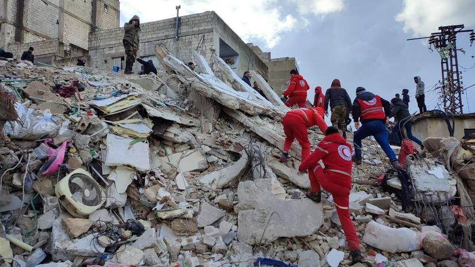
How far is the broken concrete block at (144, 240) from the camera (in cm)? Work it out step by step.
Opposite edges: (154, 228), (135, 247)
True size ≈ 30.3 cm
Size in pixels = √((154 - 135)² + (247 - 228)²) = 27 px
Focal length ≈ 320 px
Depth = focal length × true size / size in pixels = 320 × 30.3 / 27 = 359.1 cm
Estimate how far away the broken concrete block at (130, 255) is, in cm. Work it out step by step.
Opposite edges: (114, 255), (143, 255)
True size ≈ 30.6 cm
Size in pixels = 143 - 114 = 29 px
Depth = focal length × true size / size in pixels = 320 × 30.6 / 29 = 337.7 cm
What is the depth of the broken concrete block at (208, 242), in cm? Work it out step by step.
Opposite edges: (202, 241), (216, 241)
True size ≈ 16.4 cm
Size in pixels = 216 - 202 = 14 px
Depth = focal length × true size / size in pixels = 320 × 16.4 / 14 = 374.9 cm
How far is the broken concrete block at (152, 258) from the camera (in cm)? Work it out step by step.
Opposite edges: (143, 260), (160, 260)
True size ≈ 18.4 cm
Size in pixels = 160 - 143 = 17 px
Depth = focal length × true size / size in pixels = 320 × 18.4 / 17 = 346.4 cm
